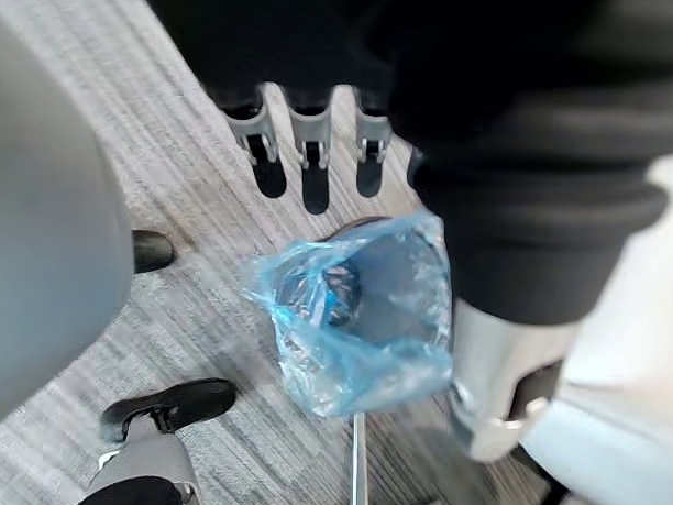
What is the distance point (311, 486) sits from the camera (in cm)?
61.2

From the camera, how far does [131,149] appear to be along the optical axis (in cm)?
51.7

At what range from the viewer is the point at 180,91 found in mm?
541

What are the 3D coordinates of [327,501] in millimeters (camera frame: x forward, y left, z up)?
(622, 17, -477)

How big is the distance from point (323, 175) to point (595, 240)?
13.6 cm

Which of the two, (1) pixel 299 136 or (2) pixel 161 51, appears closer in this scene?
(1) pixel 299 136

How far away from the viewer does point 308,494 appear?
60.9 cm

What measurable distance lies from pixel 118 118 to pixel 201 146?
0.115 meters

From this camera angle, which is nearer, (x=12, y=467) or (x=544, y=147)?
(x=544, y=147)

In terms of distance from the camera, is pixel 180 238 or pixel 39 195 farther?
pixel 180 238

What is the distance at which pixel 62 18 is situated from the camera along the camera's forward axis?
486mm

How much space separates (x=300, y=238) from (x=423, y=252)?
26.4 centimetres

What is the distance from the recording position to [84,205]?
0.180 meters

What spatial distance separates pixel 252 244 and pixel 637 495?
675 mm

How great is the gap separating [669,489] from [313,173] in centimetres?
54.1

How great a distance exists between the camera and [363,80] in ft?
0.210

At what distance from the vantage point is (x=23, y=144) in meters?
0.147

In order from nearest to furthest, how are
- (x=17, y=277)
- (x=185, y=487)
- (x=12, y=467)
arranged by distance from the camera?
(x=17, y=277) → (x=185, y=487) → (x=12, y=467)

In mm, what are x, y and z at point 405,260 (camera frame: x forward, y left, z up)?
(450, -95, -10)

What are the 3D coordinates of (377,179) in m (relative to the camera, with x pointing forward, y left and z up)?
(0.176, -0.022, 0.039)

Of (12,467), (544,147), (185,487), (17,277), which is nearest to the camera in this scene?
(544,147)

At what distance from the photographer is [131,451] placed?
375mm

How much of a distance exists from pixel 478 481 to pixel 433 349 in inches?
22.91
